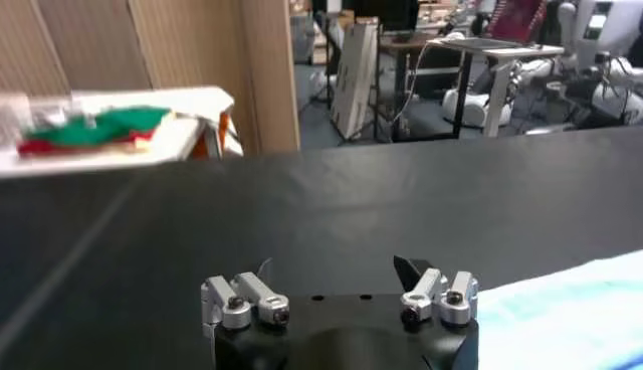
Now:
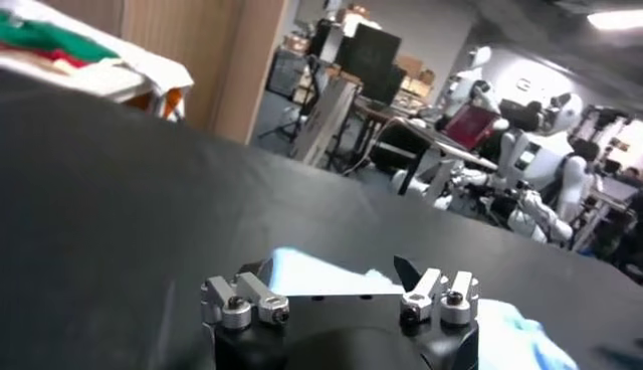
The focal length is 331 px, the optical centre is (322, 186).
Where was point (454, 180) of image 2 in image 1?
[515, 81]
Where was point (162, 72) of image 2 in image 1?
[207, 104]
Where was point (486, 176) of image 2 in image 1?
[551, 61]
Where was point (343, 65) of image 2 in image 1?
[355, 10]
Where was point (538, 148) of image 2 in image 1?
[608, 6]
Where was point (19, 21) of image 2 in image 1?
[92, 119]
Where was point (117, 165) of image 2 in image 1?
[237, 224]
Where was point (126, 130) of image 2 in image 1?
[221, 184]
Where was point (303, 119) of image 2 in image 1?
[332, 79]
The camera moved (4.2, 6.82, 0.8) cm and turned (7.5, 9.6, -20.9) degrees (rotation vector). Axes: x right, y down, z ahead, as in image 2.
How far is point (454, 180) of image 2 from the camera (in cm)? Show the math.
Match in image 1: (515, 81)
Lens distortion: small
Corrected for the turn = (515, 81) rotated by (-7.5, -9.6, 20.9) degrees = (459, 191)
Parallax in y = 191 − 180 = 11 px
Pixels from centre = 191 − 186 = 5 px
Depth = (focal length × move down − pixels from centre × move ahead) ÷ parallax = (331 × 6.82 − 5 × 0.8) ÷ 11 = (2257.42 − 4) ÷ 11 = 2253.42 ÷ 11 = 204.9 cm
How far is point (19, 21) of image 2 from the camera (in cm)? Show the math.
Match in image 1: (92, 119)
Lens distortion: small
Corrected for the turn = (92, 119) rotated by (-7.5, -9.6, 20.9) degrees = (48, 61)
Parallax in y = 61 − 21 = 40 px
Pixels from centre = 61 − 186 = -125 px
Depth = (focal length × move down − pixels from centre × move ahead) ÷ parallax = (331 × 6.82 − (-125) × 0.8) ÷ 40 = (2257.42 − (-100)) ÷ 40 = 2357.42 ÷ 40 = 58.9 cm
